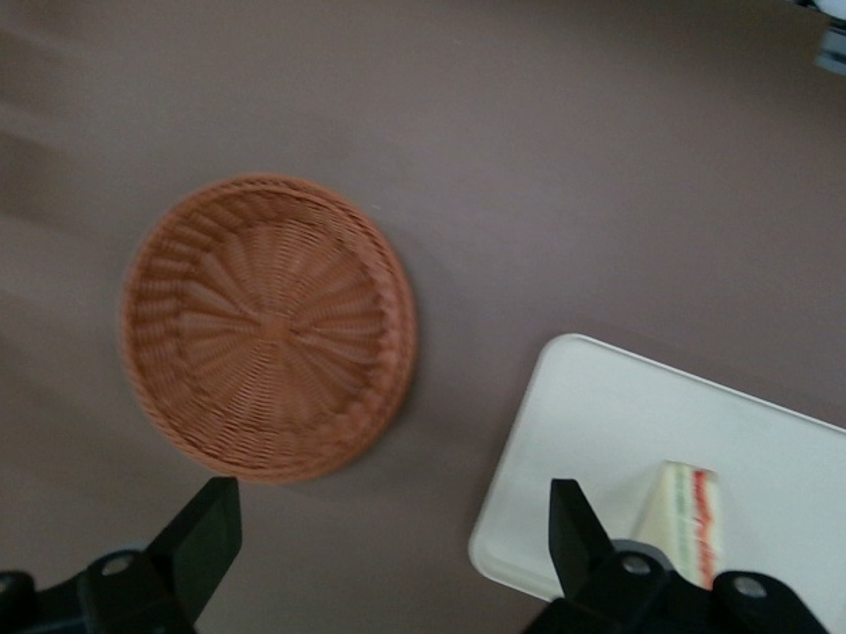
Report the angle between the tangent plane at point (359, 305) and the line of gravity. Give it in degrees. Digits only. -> 88
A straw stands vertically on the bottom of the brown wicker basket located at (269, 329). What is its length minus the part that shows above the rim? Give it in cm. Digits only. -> 4.4
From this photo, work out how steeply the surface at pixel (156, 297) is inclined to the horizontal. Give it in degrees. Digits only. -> 55
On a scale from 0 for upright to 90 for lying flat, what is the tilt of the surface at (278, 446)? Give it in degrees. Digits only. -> 41
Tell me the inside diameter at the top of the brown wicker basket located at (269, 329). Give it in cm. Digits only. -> 27.4
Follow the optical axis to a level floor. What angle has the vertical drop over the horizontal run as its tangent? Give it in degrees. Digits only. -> 83
